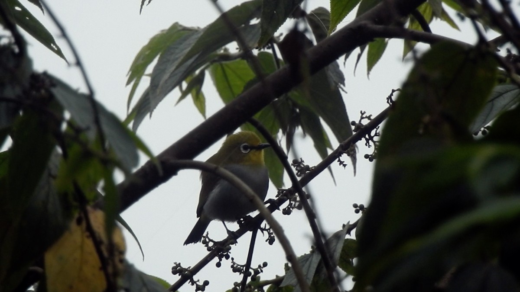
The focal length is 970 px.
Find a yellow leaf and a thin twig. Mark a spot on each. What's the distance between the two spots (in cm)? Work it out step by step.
Yellow leaf: at (83, 257), depth ≈ 69.1 cm
Thin twig: at (303, 203), depth ≈ 75.3 cm
Offset in the image plane ≈ 16.4 cm
Depth offset = 75.3 − 69.1 = 6.2 cm
Distance = √(offset in the image plane² + depth offset²) = √(16.4² + 6.2²) = 17.5 cm
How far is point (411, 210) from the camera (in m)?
0.480
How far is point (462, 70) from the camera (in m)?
0.607
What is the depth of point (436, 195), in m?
0.485
